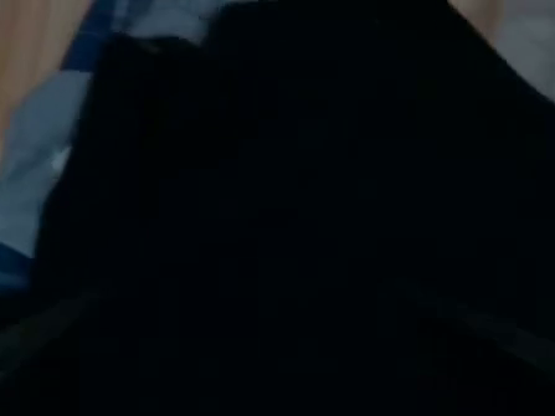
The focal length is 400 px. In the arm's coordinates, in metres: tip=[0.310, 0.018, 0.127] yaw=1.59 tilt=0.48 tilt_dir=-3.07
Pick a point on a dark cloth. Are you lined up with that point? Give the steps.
Dark cloth: at (327, 244)
Going straight down, the gripper lands at: (249, 290)
Offset right in the picture ≈ 0.034 m
Offset up in the picture ≈ 0.020 m
Picture right, in the arm's axes = (cos(yaw), sin(yaw)) = (cos(1.59), sin(1.59)) = (-0.019, 1.000)
Picture up, in the arm's axes = (-sin(yaw), cos(yaw)) = (-1.000, -0.019)
Move = offset right × picture right + offset up × picture up = 0.034 × (-0.019, 1.000) + 0.020 × (-1.000, -0.019) = (-0.021, 0.034) m
New position = tip + move = (0.310, 0.018) + (-0.021, 0.034) = (0.289, 0.052) m
Distance to move = √((-0.021)² + 0.034²) = 0.040 m
Lined up (within 0.02 m)? 0.040 ≥ 0.02, so no
